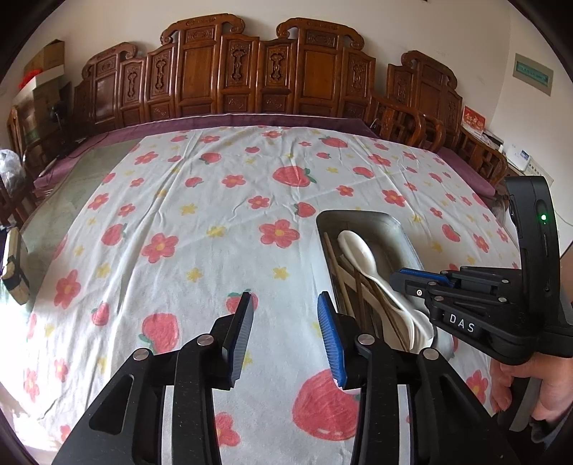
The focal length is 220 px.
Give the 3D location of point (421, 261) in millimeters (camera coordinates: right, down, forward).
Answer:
(213, 28, 299)

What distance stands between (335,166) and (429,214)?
0.231 meters

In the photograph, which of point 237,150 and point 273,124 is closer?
point 237,150

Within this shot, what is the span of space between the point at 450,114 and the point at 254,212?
1.725 m

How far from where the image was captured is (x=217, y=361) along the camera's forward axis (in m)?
0.071

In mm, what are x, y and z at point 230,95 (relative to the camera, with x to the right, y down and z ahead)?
(-314, -839, 1016)

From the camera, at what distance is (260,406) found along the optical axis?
0.162m

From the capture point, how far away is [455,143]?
1.169 meters

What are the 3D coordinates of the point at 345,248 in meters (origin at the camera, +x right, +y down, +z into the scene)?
(0.071, 0.005, 0.260)

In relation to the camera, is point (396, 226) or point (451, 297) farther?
point (396, 226)

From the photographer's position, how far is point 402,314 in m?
0.204

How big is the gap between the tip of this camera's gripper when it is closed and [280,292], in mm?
120

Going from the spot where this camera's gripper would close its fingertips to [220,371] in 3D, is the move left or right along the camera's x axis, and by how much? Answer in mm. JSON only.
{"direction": "left", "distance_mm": 23}

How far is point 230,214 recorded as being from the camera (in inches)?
12.87

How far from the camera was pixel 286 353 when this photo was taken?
20.0cm

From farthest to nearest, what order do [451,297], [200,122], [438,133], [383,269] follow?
[200,122]
[438,133]
[383,269]
[451,297]

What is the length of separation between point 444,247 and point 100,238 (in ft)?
1.966

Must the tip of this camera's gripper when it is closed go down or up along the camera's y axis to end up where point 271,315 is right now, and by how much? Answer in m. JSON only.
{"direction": "down", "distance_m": 0.042}

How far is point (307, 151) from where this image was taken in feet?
1.642

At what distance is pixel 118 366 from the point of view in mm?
157

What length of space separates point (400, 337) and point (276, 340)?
0.434 feet

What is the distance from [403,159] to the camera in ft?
1.861

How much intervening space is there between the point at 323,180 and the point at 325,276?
261mm

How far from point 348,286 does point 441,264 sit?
198 millimetres

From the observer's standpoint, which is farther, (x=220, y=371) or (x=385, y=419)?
(x=220, y=371)

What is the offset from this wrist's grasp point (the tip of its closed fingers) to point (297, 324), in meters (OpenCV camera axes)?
(0.012, 0.051, 0.093)

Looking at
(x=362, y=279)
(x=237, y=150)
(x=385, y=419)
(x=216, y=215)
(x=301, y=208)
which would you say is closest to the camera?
(x=385, y=419)
